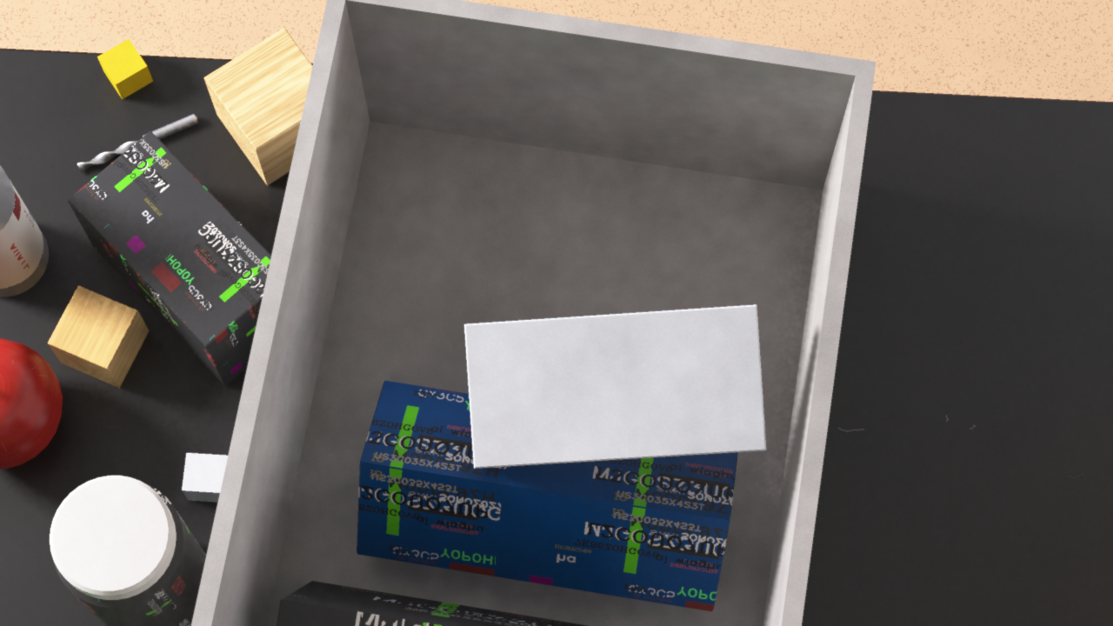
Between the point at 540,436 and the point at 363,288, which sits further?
the point at 363,288

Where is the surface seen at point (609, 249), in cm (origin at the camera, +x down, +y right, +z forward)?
(-3.8, 3.2, 139.2)

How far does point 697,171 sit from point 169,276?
1.076 ft

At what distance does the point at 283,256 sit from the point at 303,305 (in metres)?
0.07

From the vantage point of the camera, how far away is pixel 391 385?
129.9cm

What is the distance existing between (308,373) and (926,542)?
0.37 meters

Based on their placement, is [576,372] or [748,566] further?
[748,566]

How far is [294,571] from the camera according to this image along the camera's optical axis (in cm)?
133.0

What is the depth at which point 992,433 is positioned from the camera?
1358mm

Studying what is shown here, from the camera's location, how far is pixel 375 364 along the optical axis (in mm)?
1370

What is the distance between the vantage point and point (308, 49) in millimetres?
2459

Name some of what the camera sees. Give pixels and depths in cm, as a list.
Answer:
- box (539, 509): 125.4 cm

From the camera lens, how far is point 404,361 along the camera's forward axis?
4.495ft

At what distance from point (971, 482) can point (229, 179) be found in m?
0.48

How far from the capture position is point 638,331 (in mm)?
1204

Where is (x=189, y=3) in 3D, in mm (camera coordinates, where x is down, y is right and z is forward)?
(-331, -393, 2476)

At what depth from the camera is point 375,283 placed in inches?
54.56
